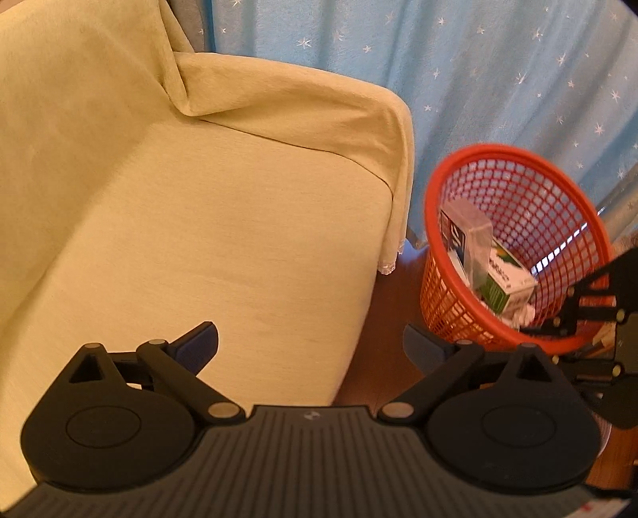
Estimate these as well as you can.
distance from the brown floor at (379,339) to the sofa cushion at (180,219) is roughly 570 millimetres
The depth at the surface at (278,345) is 388 millimetres.
From the camera's viewpoint, the closer of the sofa cushion at (180,219) and the brown floor at (379,339) is the sofa cushion.
